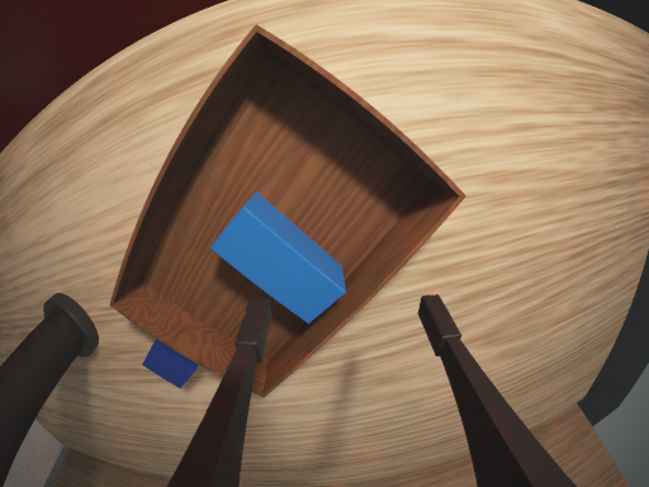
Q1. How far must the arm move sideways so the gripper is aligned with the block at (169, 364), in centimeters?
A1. Just about 15.1 centimeters to the left.

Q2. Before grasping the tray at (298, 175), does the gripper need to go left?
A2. yep

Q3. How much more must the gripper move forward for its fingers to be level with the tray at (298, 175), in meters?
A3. Still 0.101 meters.

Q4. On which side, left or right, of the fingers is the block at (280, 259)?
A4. Confirmed: left.

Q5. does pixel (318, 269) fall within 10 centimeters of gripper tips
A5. yep

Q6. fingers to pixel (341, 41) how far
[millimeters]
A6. The fingertips are 173 millimeters from pixel (341, 41).

